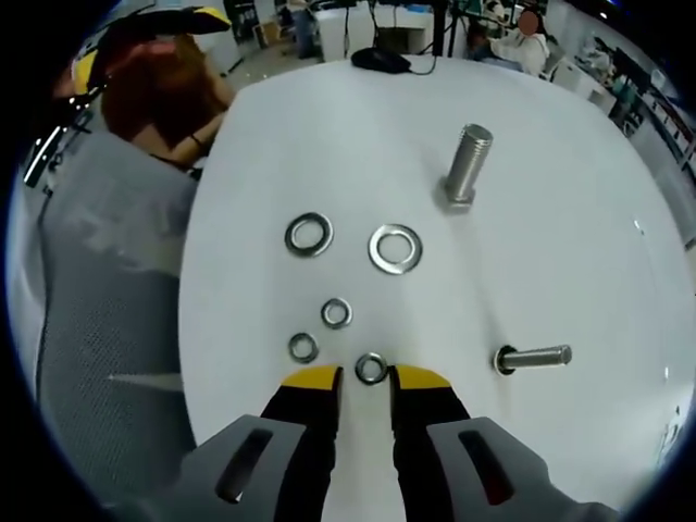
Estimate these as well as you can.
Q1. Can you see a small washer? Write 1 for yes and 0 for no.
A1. 1

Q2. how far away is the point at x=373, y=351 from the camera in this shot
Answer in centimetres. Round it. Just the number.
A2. 13

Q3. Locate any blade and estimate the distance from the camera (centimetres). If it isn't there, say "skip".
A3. skip

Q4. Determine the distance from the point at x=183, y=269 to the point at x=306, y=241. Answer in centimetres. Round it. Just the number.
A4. 12

